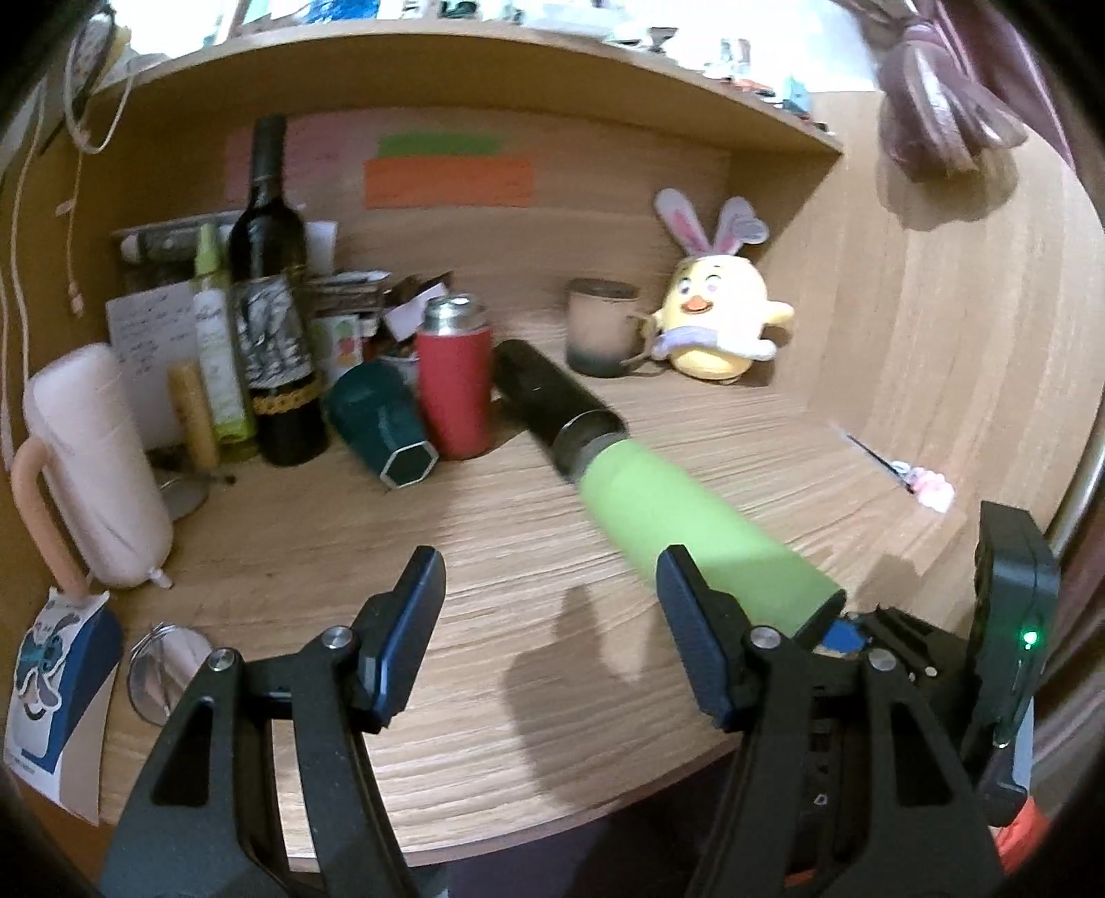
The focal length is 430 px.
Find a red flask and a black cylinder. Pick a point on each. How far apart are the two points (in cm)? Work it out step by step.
Red flask: at (454, 335), depth ≈ 29.3 cm
Black cylinder: at (573, 425), depth ≈ 30.1 cm
Difference in the image plane ≈ 10.8 cm
Depth difference = 30.1 - 29.3 = 0.8 cm
Distance = sqrt(difference in the image plane^2 + depth difference^2) = sqrt(10.8^2 + 0.8^2) = 10.8 cm
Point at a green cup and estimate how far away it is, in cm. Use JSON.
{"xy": [370, 403], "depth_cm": 29.4}
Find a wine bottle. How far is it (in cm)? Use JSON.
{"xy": [266, 238], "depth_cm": 23.3}
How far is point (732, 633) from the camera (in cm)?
7.5
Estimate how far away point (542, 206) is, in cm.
47.5
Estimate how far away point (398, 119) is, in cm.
35.3
